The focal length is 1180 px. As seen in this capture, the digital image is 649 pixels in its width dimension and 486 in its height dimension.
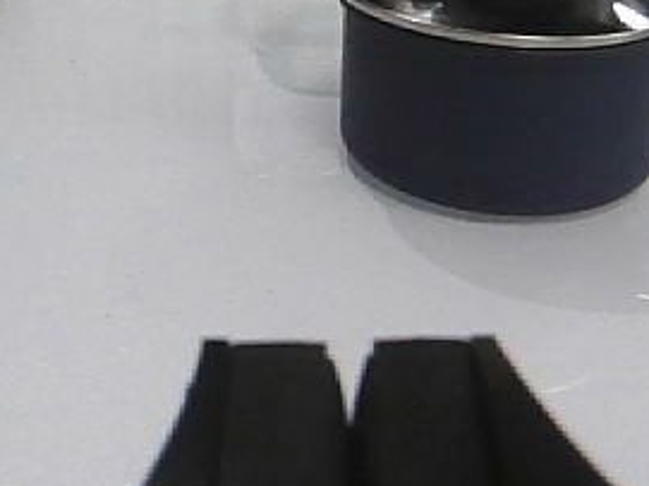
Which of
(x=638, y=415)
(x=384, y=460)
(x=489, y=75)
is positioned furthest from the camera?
(x=489, y=75)

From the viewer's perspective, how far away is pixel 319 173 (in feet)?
1.935

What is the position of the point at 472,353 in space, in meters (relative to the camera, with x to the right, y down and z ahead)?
(0.014, 0.010, 0.114)

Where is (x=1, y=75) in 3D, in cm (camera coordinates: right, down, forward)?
(-18.8, -9.7, 68.0)

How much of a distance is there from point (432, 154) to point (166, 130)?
15.9 centimetres

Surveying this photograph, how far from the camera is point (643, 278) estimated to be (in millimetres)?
514

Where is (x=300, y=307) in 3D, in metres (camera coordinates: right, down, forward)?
(-0.010, 0.026, 0.485)

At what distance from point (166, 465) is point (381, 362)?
0.081 ft

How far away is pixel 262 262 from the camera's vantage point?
0.513 meters

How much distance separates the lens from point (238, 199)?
1.841ft

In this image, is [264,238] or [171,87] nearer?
[264,238]

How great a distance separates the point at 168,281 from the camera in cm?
49.7

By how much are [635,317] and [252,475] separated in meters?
0.416

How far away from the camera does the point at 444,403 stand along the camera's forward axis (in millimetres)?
107

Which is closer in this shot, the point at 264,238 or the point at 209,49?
the point at 264,238

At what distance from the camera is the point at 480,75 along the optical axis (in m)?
0.510

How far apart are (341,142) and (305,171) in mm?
39

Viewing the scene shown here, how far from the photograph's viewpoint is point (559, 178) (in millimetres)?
541

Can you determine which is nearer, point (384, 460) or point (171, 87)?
point (384, 460)

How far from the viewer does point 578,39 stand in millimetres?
506

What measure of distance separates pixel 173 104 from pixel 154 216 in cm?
12.9

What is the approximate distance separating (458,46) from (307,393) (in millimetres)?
416

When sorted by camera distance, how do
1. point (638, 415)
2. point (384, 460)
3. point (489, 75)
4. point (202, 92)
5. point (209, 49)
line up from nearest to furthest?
point (384, 460) < point (638, 415) < point (489, 75) < point (202, 92) < point (209, 49)
